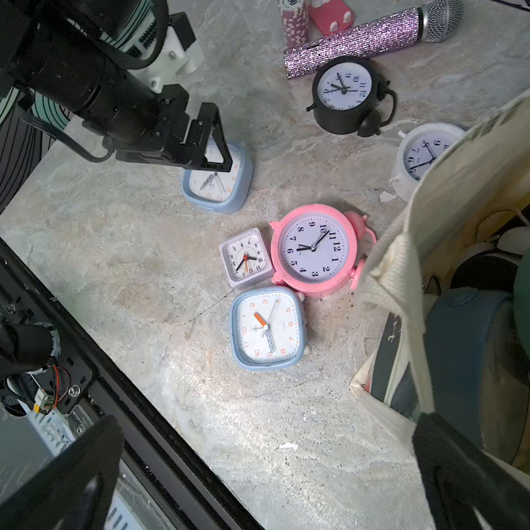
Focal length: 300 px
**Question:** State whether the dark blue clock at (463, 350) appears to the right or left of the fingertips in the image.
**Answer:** right

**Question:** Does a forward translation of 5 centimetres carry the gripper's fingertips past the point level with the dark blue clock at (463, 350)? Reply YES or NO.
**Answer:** NO

